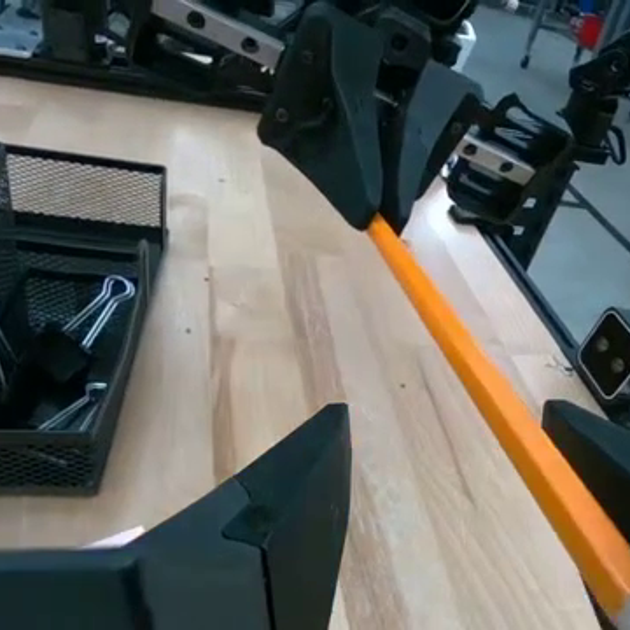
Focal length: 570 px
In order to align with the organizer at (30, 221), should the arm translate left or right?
left
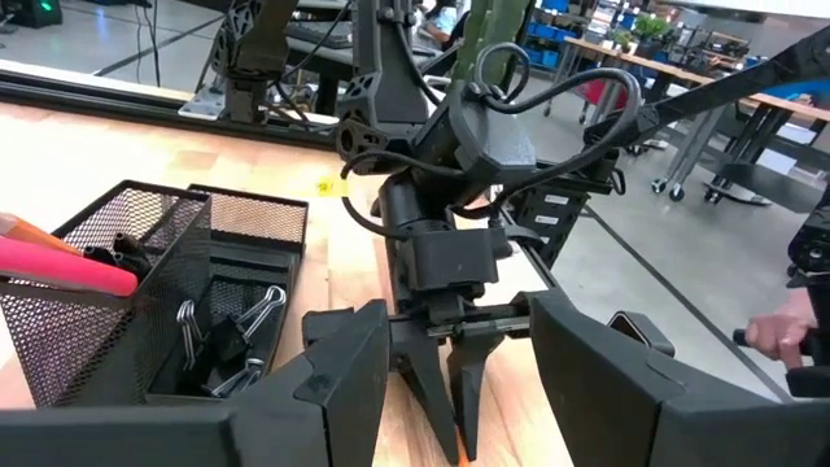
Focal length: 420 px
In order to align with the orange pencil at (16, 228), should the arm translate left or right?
left
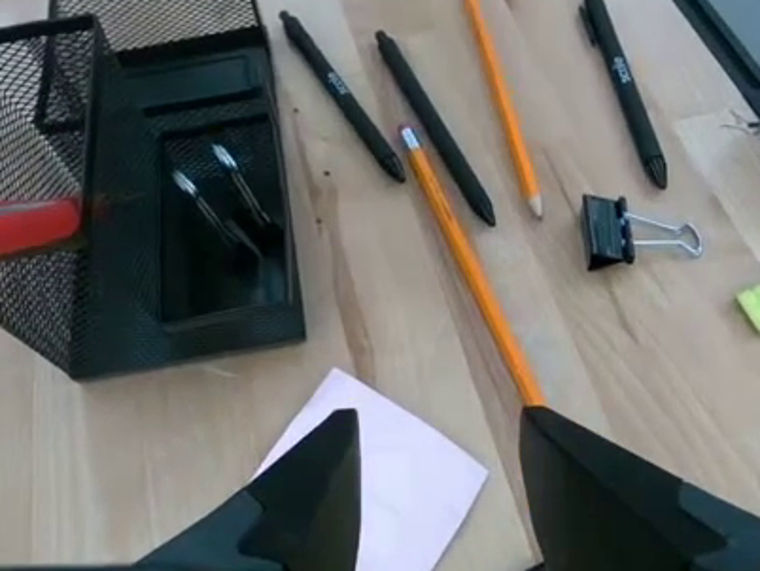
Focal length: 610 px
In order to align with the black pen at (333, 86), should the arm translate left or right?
left
